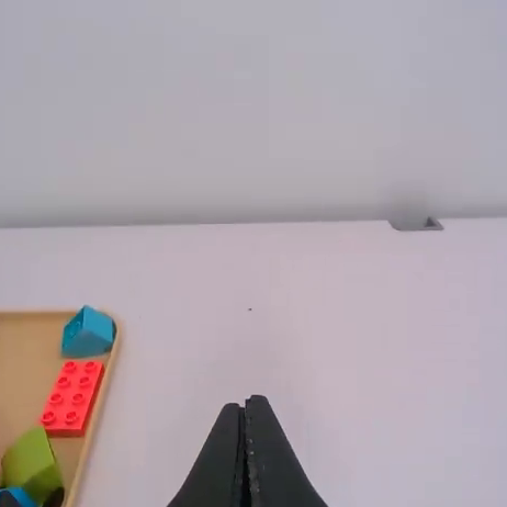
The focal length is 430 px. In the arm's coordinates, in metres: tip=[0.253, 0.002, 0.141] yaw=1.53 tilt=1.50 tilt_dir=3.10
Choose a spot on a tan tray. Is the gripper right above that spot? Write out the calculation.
Tan tray: at (12, 379)
Where the gripper would land: below the picture
Offset right in the picture ≈ -0.188 m
Offset up in the picture ≈ 0.184 m
Picture right, in the arm's axes = (cos(yaw), sin(yaw)) = (cos(1.53), sin(1.53)) = (0.041, 0.999)
Picture up, in the arm's axes = (-sin(yaw), cos(yaw)) = (-0.999, 0.041)
Move = offset right × picture right + offset up × picture up = -0.188 × (0.041, 0.999) + 0.184 × (-0.999, 0.041) = (-0.192, -0.180) m
New position = tip + move = (0.253, 0.002) + (-0.192, -0.180) = (0.061, -0.178) m
Length of the move = √((-0.192)² + (-0.180)²) = 0.263 m
Lined up (within 0.02 m)? 0.263 ≥ 0.02, so no
